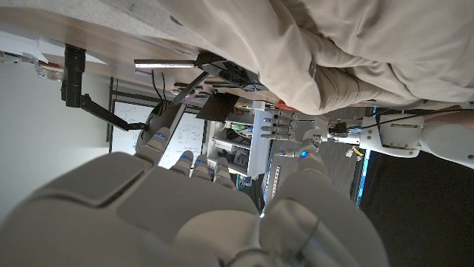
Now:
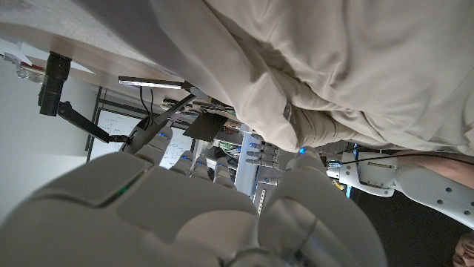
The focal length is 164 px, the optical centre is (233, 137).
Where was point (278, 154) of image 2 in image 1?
[294, 126]
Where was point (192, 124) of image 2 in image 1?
[203, 108]
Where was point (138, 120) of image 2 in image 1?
[151, 108]
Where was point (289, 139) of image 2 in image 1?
[313, 100]
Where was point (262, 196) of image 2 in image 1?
[276, 176]
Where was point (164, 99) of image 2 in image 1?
[175, 83]
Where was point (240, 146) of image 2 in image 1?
[251, 125]
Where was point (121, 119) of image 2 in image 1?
[135, 109]
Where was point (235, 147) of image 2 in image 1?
[246, 127]
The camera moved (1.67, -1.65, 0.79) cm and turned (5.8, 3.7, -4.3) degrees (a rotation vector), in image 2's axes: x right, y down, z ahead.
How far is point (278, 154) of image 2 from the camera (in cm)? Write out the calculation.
Match in image 1: (294, 126)
Lens distortion: small
With the camera's turn undone = (294, 126) rotated by (-5.8, -3.7, 4.3) degrees = (282, 147)
Disparity in y = 147 - 154 = -7 px, too small to triangulate
Depth by eye ~ 52.3 cm
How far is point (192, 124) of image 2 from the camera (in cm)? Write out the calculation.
Match in image 1: (203, 108)
Lens distortion: small
With the camera's turn undone = (203, 108) rotated by (-5.8, -3.7, 4.3) degrees = (194, 122)
Disparity in x = 194 - 192 = 2 px, too small to triangulate
Depth by eye ~ 111.3 cm
